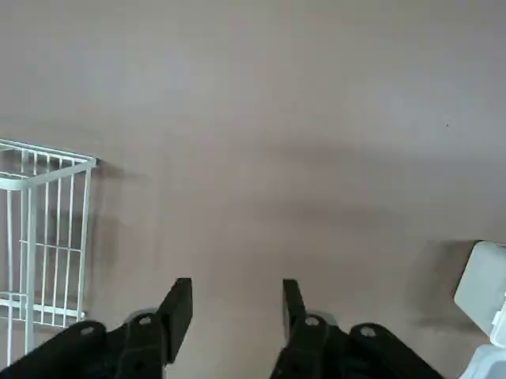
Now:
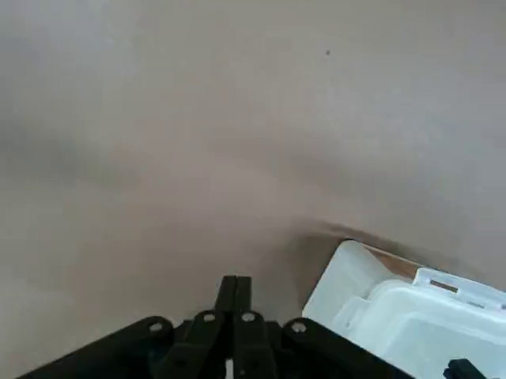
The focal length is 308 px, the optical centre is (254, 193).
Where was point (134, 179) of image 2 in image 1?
[335, 225]
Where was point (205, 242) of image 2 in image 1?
[381, 258]
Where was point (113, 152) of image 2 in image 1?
[322, 211]
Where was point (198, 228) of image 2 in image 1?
[376, 249]
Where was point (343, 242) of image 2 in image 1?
[476, 244]
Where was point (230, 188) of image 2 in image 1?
[394, 220]
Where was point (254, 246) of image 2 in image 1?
[414, 255]
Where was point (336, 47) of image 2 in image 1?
[452, 121]
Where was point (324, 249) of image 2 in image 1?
[463, 250]
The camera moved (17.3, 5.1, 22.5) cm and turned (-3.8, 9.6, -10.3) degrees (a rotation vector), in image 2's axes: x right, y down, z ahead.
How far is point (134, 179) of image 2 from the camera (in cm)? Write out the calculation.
In image 1: (335, 225)
Lens distortion: small
Corrected for the turn = (335, 225) rotated by (3.8, -9.6, 10.3) degrees = (277, 213)
Parallax in x = 277 - 134 = 143 px
Pixels from centre = 277 - 254 = 23 px
Depth = (focal length · move right - pixels from centre · move ahead) / parallax = (308 · 17.3 - 23 · 22.5) / 143 = (5328.4 - 517.5) / 143 = 4810.9 / 143 = 33.6 cm
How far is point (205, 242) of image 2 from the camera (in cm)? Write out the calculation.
In image 1: (381, 258)
Lens distortion: small
Corrected for the turn = (381, 258) rotated by (3.8, -9.6, 10.3) degrees = (312, 250)
Parallax in x = 312 - 205 = 107 px
Pixels from centre = 312 - 254 = 58 px
Depth = (focal length · move right - pixels from centre · move ahead) / parallax = (308 · 17.3 - 58 · 22.5) / 107 = (5328.4 - 1305) / 107 = 4023.4 / 107 = 37.6 cm
